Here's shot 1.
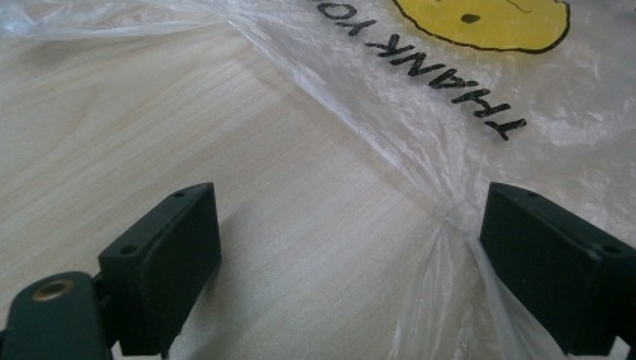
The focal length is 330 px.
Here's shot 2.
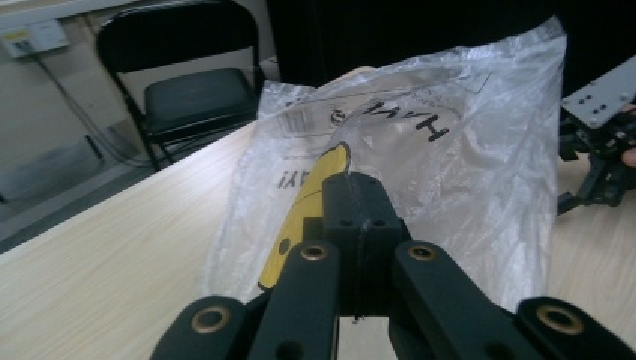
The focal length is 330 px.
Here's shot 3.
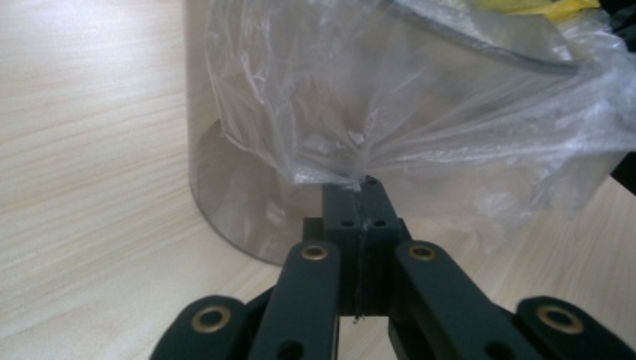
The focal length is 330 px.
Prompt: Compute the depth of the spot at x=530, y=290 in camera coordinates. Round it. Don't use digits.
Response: twenty-five centimetres

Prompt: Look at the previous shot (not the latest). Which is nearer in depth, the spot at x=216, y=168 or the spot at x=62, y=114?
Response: the spot at x=216, y=168

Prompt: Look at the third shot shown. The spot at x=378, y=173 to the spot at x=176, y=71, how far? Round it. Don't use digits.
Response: twenty-one centimetres

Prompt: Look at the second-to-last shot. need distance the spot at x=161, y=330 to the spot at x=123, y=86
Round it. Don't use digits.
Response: ninety-three centimetres

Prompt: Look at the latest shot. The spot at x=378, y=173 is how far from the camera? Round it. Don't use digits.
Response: thirteen centimetres

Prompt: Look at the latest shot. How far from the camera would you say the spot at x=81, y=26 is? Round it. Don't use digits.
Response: twenty-five centimetres

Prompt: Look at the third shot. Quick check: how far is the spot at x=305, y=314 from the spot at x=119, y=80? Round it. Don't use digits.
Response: twenty-five centimetres

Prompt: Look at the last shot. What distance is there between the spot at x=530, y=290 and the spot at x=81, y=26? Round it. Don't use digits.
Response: forty-one centimetres

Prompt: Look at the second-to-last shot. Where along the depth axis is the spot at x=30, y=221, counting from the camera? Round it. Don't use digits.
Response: one hundred thirty-six centimetres

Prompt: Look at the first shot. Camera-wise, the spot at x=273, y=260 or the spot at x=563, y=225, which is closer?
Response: the spot at x=563, y=225

